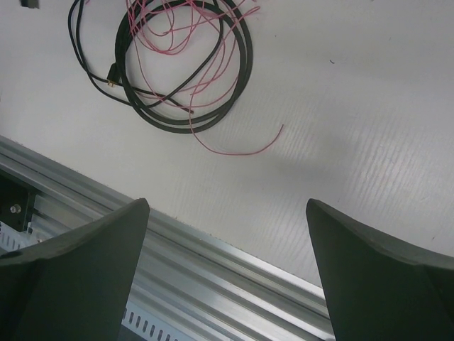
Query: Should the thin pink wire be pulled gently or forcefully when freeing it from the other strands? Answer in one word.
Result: Gently
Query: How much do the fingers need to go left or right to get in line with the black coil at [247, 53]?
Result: 21 millimetres to the right.
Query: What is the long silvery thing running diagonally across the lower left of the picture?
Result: It is a grooved metal rail along the edge of the work surface.
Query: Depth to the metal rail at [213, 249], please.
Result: 307 millimetres.
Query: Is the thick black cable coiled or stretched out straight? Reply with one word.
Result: Coiled
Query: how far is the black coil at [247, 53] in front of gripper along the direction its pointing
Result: 178 millimetres.
